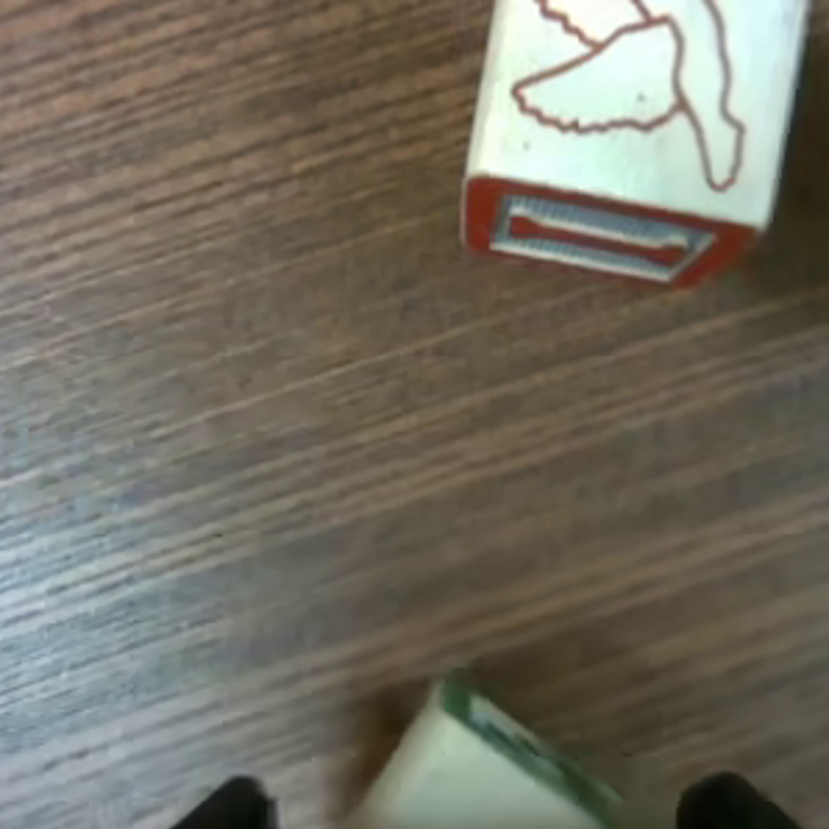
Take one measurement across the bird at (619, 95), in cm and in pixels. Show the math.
Physical size ≈ 2.0 cm
Endpoints: (513, 95), (730, 95)
Apparent size = 730 - 513 = 217 px
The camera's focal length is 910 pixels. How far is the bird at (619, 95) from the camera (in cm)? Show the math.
Depth = focal length × physical size / apparent size = 910 × 2.0 / 217 = 8.4 cm
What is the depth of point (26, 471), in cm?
11.3
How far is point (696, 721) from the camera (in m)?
0.118
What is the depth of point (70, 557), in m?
0.114
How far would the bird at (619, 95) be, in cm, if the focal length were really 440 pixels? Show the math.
Depth = focal length × physical size / apparent size = 440 × 2.0 / 217 = 4.1 cm
